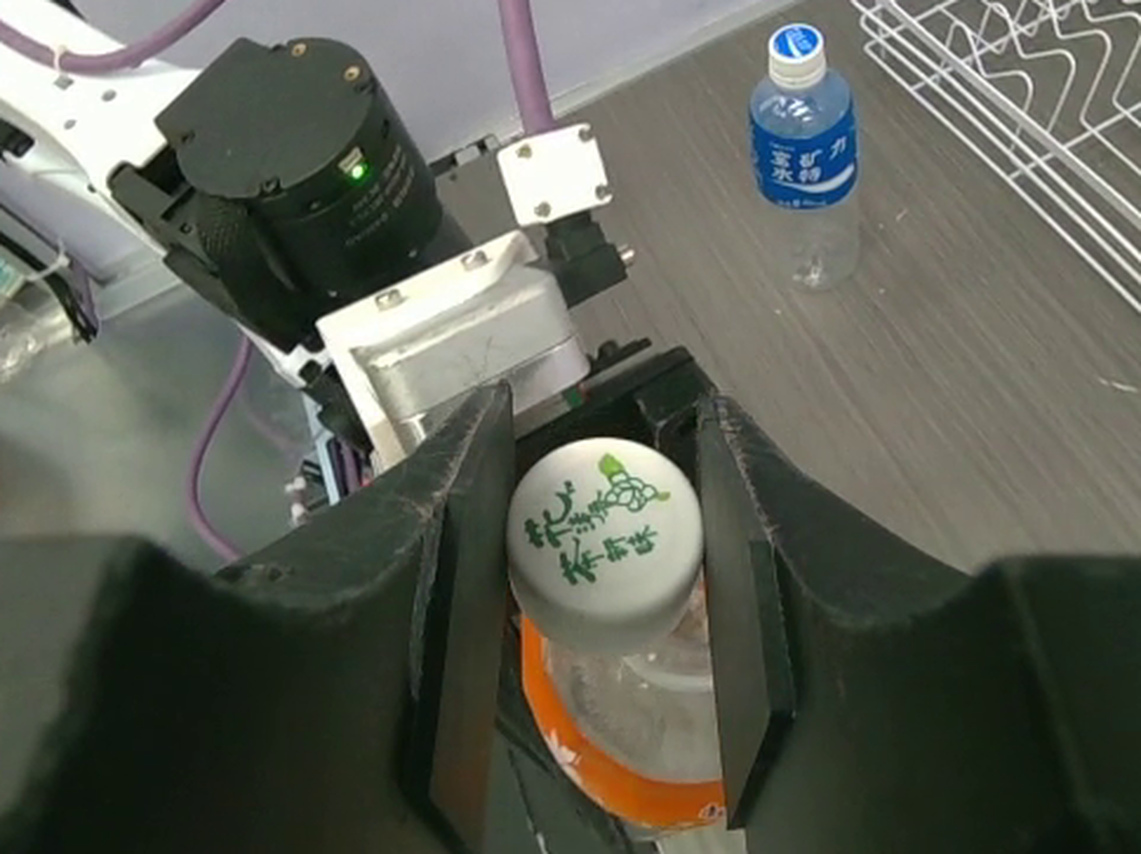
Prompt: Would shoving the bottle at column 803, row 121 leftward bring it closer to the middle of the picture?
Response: yes

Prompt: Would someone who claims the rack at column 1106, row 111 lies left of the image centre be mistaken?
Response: yes

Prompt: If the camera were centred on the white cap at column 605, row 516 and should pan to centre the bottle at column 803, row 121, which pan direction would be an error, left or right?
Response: left

